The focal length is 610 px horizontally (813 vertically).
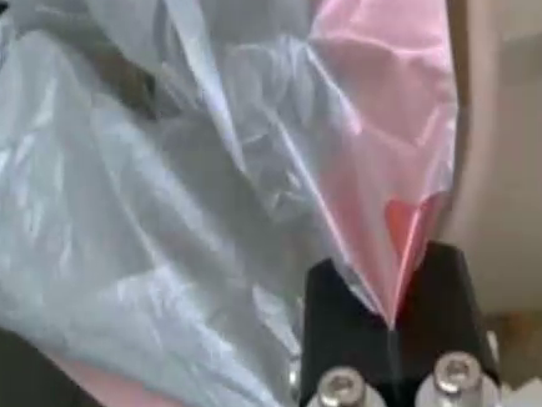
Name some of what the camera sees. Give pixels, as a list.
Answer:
- bag [217, 41]

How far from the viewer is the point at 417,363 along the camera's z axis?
98 mm

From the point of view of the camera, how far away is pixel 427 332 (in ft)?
0.339

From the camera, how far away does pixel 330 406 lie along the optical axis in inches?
3.58

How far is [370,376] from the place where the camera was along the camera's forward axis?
98mm

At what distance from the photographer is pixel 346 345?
0.105m
